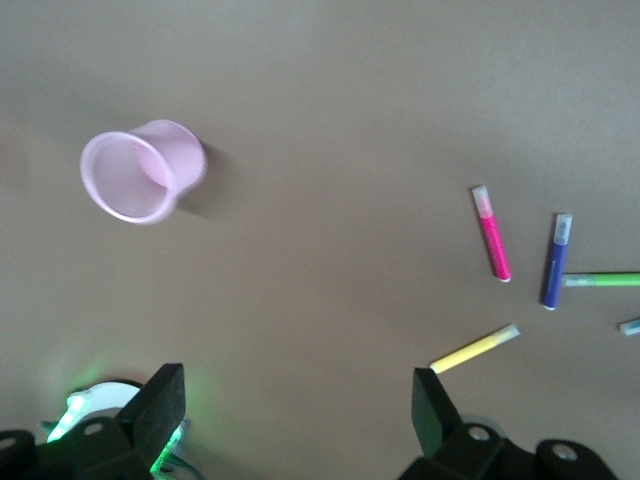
If the gripper pulled the pink cup sideways toward itself, which way would the pink cup slide, right or left, from the camera's view? Return JSON.
Answer: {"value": "right"}
Between the pink cup and the image centre, which has the larger pixel x-coordinate, the object or the centre? Return JSON.
Answer: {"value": "the centre"}
